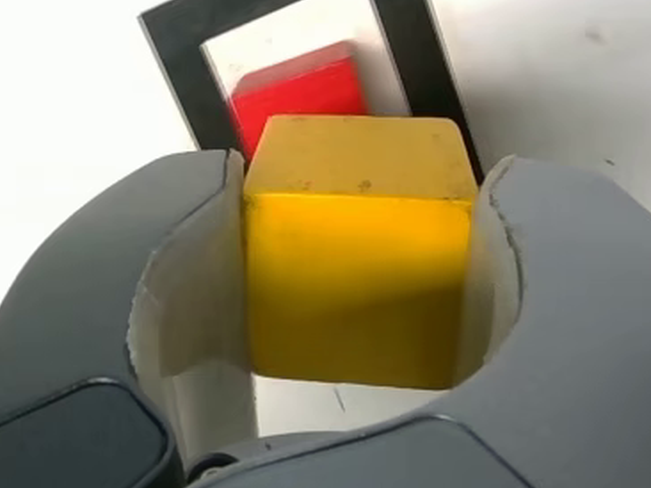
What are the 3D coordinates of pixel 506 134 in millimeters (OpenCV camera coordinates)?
(65, -40, 263)

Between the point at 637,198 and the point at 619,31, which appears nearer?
the point at 619,31

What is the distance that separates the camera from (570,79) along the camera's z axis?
0.835 feet

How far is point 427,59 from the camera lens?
251mm

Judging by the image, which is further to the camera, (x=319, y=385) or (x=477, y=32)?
(x=319, y=385)

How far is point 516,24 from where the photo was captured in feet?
0.810

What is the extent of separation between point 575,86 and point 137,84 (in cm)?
15.8

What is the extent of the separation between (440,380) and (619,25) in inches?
6.92

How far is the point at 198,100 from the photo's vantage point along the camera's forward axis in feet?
0.843

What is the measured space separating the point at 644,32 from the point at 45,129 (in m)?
0.220

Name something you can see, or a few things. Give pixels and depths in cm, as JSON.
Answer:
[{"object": "red cube", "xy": [297, 95], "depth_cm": 21.8}]

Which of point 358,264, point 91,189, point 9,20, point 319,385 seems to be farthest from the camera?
point 319,385

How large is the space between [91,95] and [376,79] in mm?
108

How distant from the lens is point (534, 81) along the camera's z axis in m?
0.255

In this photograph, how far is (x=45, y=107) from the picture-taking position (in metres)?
0.258

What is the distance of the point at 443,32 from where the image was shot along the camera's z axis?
9.76 inches

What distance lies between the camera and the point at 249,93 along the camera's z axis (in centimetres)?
21.9

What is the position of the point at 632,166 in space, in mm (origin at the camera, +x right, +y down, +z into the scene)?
(111, -29, 268)
